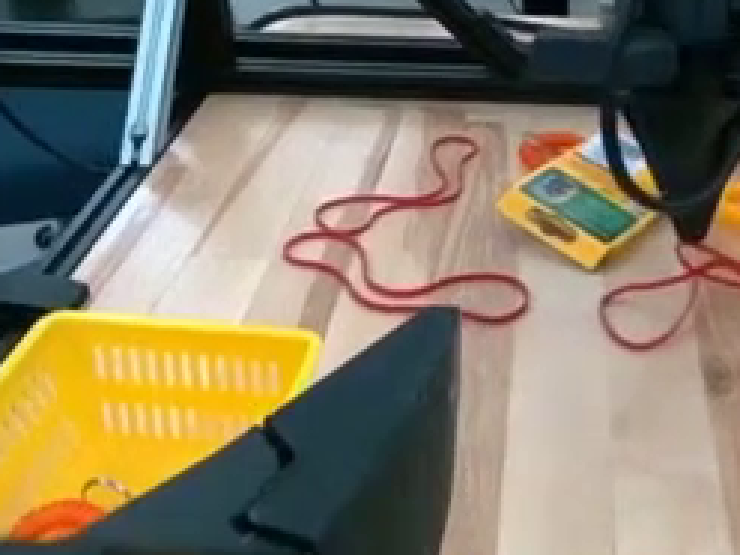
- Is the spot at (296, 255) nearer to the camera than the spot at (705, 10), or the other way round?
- the spot at (705, 10)
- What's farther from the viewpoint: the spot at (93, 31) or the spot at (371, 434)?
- the spot at (93, 31)
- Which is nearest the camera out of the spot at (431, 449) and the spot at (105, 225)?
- the spot at (431, 449)
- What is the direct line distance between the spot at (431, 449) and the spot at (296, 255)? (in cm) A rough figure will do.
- 45 cm
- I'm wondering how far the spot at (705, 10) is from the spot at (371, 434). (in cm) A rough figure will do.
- 36 cm
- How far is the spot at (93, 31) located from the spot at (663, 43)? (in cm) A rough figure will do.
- 52 cm
